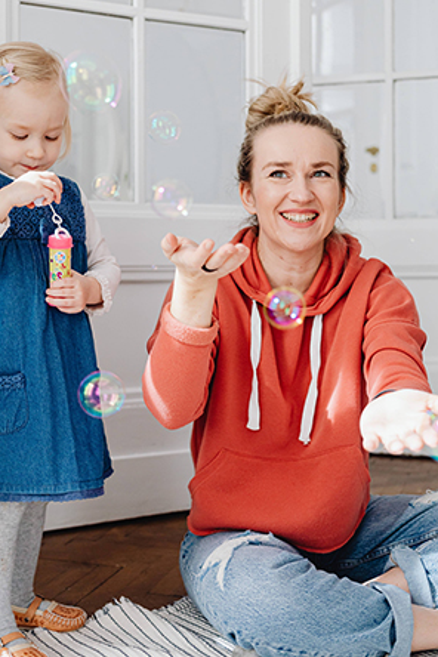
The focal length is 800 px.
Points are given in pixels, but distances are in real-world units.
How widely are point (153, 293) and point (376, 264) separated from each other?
0.77 metres

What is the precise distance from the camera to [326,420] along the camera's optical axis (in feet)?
4.27

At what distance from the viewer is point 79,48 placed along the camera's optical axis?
6.21 feet

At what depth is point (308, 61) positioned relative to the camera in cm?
236

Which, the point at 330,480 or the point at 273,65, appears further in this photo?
the point at 273,65

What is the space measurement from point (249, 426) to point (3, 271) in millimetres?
471

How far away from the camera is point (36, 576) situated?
161cm

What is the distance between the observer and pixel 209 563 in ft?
4.07

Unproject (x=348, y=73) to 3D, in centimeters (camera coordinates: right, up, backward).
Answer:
(46, 90, -278)

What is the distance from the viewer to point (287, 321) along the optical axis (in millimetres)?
1277

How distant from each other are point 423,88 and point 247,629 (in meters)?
2.11

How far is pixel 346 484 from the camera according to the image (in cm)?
128

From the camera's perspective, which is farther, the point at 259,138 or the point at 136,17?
the point at 136,17

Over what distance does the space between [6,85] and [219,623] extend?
89 cm

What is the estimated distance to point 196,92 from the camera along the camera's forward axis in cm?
205

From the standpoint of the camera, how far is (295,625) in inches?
44.4

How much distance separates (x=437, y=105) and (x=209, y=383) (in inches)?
70.9

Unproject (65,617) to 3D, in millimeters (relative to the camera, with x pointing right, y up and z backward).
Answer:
(-260, -490, -1379)

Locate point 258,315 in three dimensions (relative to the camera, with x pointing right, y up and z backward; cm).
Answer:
(7, 2, -136)

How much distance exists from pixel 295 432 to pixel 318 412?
0.17ft
